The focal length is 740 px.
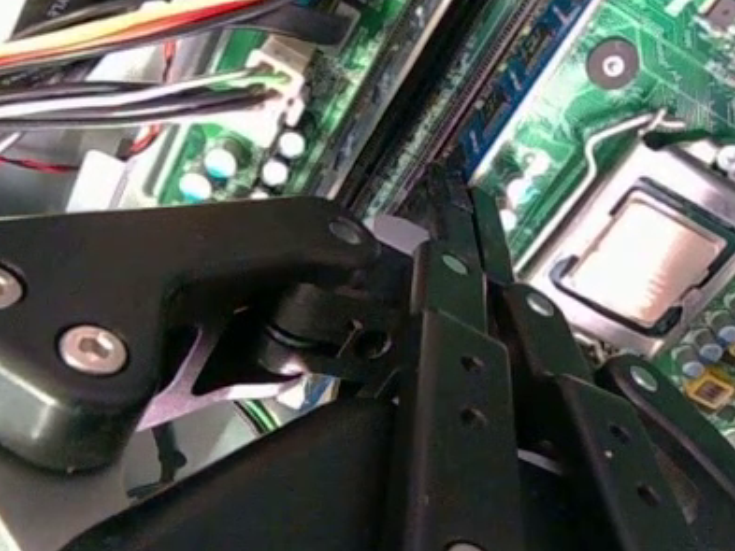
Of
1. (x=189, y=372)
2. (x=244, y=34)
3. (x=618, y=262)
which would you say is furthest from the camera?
(x=618, y=262)

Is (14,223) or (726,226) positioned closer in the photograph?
(14,223)

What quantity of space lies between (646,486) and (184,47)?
0.15m

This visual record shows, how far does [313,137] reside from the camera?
17.7cm

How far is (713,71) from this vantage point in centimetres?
16.8

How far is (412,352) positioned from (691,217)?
11.7cm

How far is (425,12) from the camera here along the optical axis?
153 millimetres

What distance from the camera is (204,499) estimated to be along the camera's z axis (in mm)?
70

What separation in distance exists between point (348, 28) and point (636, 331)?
0.382 ft

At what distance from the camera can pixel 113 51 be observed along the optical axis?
0.12m

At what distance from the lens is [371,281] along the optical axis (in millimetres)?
123

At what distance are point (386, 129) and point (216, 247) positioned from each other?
85 mm

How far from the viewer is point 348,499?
7.7 cm

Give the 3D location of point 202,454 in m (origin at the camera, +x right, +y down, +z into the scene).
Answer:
(-0.057, 0.063, 0.262)

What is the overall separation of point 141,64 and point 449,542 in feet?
0.52

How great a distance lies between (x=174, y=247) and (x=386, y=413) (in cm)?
3.4

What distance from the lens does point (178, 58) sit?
0.18 m

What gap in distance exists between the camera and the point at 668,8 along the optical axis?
160 mm

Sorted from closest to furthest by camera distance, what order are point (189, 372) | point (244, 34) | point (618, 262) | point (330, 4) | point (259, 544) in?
point (259, 544), point (189, 372), point (330, 4), point (244, 34), point (618, 262)

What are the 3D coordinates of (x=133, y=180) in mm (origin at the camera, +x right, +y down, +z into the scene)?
(-64, -26, 204)

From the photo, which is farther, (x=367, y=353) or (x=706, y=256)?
(x=706, y=256)

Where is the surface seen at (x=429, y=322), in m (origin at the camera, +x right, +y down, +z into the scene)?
(0.008, 0.006, 0.101)

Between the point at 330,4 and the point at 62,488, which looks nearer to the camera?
the point at 62,488
